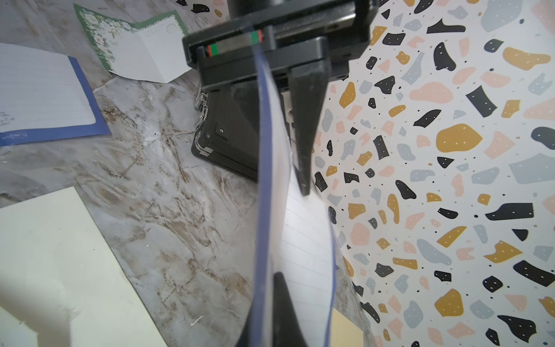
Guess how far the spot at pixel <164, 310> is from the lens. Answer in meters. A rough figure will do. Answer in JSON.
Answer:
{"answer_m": 0.23}
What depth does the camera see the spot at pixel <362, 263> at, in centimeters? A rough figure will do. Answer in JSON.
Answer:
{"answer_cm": 53}
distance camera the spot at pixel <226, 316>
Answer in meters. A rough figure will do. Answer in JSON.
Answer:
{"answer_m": 0.28}
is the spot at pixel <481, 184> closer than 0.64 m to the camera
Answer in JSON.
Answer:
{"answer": true}
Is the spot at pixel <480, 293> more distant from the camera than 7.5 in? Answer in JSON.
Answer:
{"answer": true}
